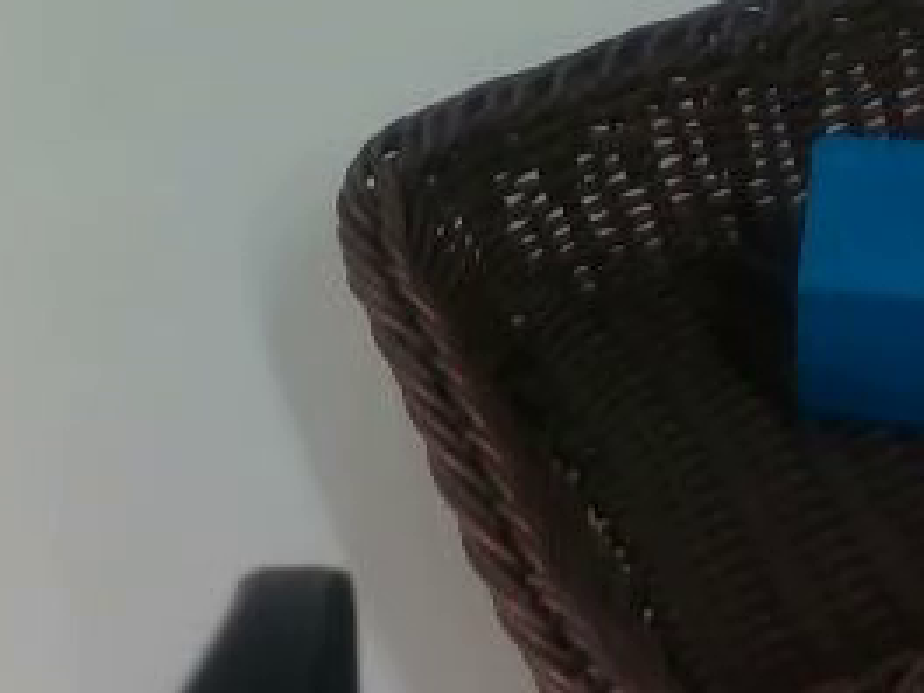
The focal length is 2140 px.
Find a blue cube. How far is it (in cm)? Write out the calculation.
Location: (911, 281)
Endpoints: (906, 427), (914, 137)
Span in pixels = sqrt((914 - 906)^2 + (427 - 137)^2) = 290 px
Actual span ≈ 7.0 cm
Distance from the camera = focal length * actual span / span in pixels = 2140 * 7.0 / 290 = 51.7 cm
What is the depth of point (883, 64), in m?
0.564
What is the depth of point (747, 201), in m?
0.569
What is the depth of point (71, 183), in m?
0.627
